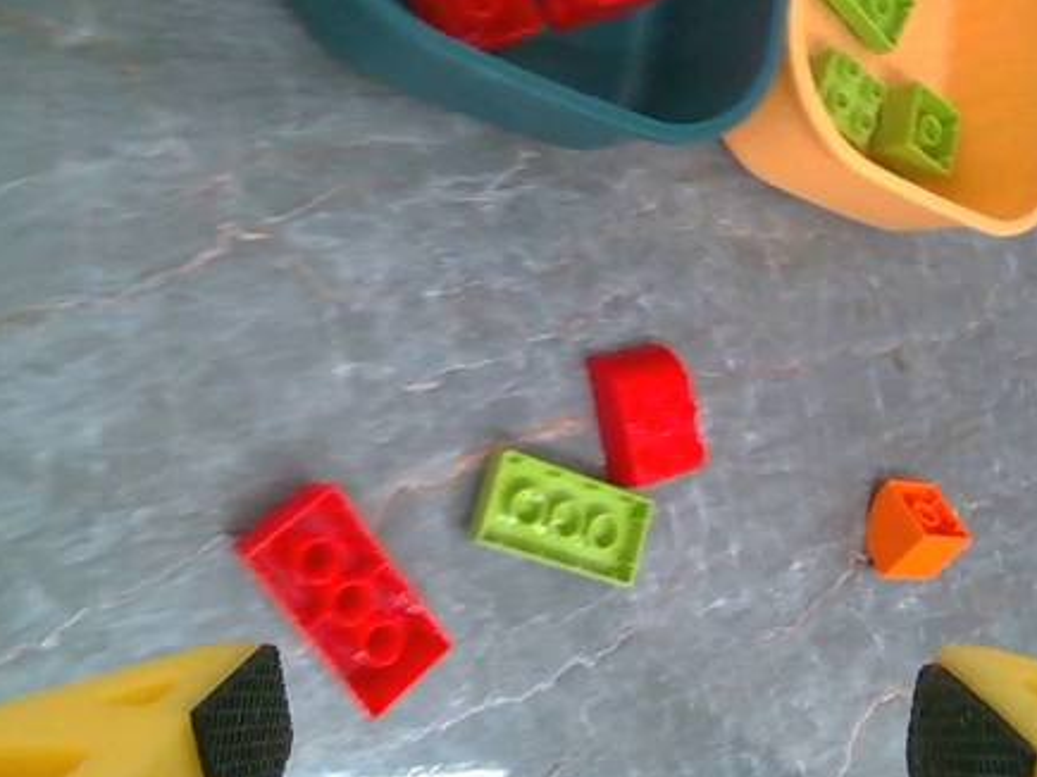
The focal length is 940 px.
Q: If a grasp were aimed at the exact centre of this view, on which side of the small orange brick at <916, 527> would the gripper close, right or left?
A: Left.
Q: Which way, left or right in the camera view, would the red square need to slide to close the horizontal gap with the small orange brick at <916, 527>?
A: Right.
